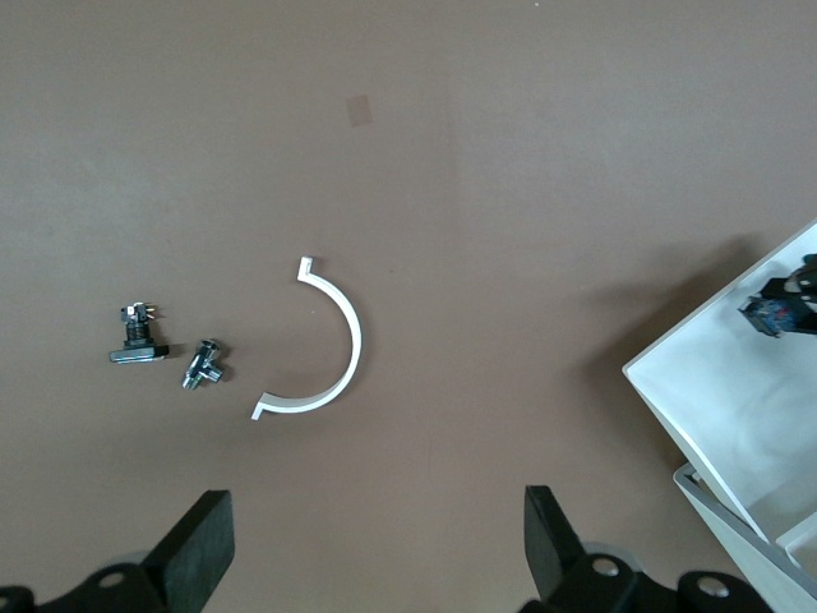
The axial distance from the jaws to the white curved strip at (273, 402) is 15.5 in.
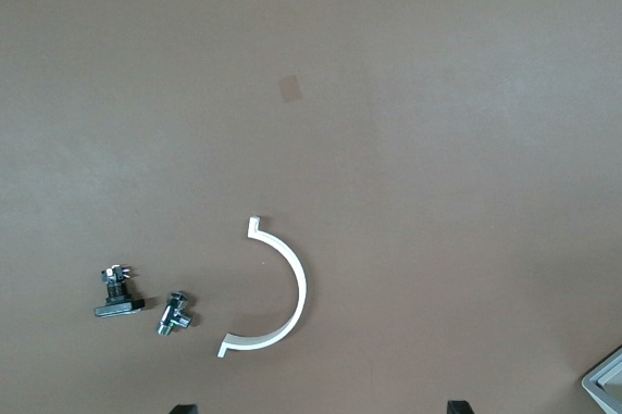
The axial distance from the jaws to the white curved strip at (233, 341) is 15.5 in.
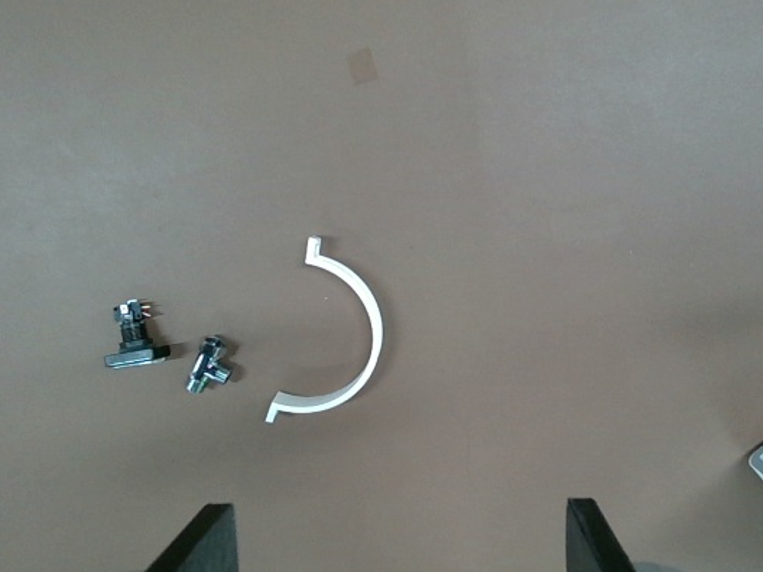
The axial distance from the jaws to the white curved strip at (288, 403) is 15.7 in.
